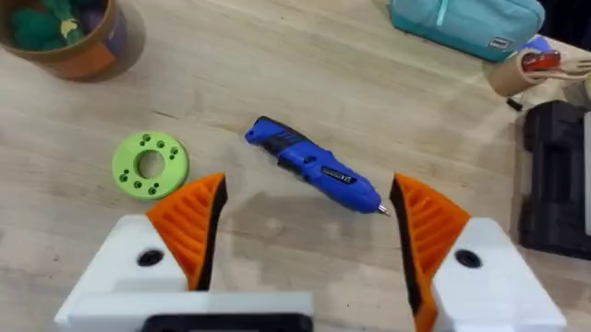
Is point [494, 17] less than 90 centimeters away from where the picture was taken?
yes
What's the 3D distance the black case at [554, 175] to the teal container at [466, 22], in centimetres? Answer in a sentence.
A string stretched from the black case at [554, 175] to the teal container at [466, 22] would measure 25.5 centimeters.
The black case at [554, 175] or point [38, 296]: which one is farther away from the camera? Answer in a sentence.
When the black case at [554, 175] and point [38, 296] are compared by camera distance, the farther is the black case at [554, 175].
